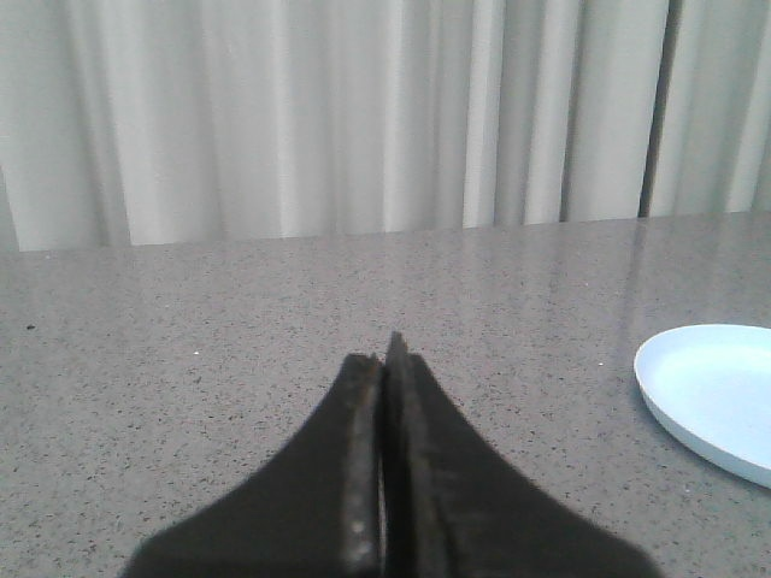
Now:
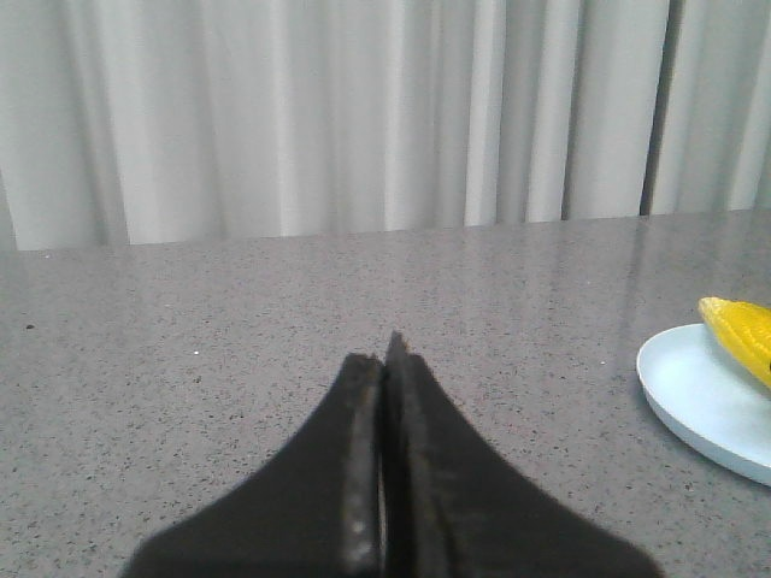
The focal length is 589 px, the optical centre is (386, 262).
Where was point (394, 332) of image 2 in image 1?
[394, 333]
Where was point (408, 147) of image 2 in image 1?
[408, 148]
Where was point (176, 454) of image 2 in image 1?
[176, 454]
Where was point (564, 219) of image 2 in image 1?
[562, 221]
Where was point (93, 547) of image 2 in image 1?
[93, 546]
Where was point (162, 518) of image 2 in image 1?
[162, 518]
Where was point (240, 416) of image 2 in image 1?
[240, 416]
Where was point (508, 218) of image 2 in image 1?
[508, 219]
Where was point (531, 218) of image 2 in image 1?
[530, 220]
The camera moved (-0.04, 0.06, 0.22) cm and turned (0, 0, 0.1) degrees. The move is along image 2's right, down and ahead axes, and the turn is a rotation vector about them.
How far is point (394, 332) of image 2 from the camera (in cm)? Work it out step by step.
Match in image 1: (394, 333)
Lens distortion: small
Without the rotation = (394, 333) rotated by (0, 0, -0.1) degrees = (394, 333)
Parallax in y = 333 − 332 = 1 px, too small to triangulate
Depth by eye ≈ 51.2 cm
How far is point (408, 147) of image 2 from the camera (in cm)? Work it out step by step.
Match in image 1: (408, 148)
Lens distortion: small
Without the rotation = (408, 148) rotated by (0, 0, -0.1) degrees = (408, 148)
Parallax in y = 148 − 147 = 1 px, too small to triangulate
Depth by eye ≈ 73.9 cm
